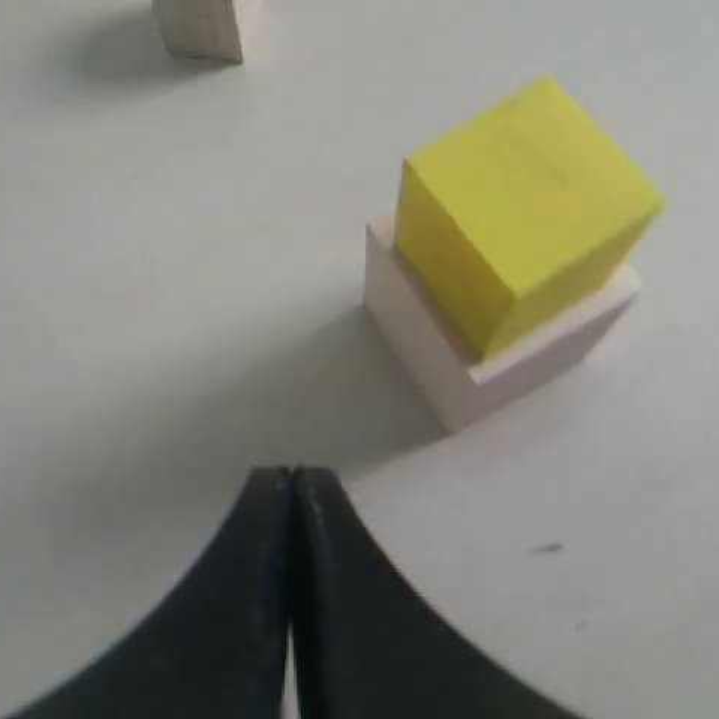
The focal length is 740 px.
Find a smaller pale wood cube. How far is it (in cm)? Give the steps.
Location: (198, 29)
Endpoints: (161, 31), (250, 31)
Size in pixels = 250 - 161 = 89 px
Actual size ≈ 5.3 cm
Depth = focal length * actual size / size in pixels = 740 * 5.3 / 89 = 44.1 cm
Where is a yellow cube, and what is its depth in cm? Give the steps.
Location: (525, 205)
Endpoints: (424, 279), (615, 144)
Size in pixels = sqrt((615 - 424)^2 + (279 - 144)^2) = 234 px
Actual size ≈ 8.1 cm
Depth = focal length * actual size / size in pixels = 740 * 8.1 / 234 = 25.6 cm
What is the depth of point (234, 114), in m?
0.438
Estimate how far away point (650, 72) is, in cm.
43.0
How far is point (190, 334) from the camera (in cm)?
38.3
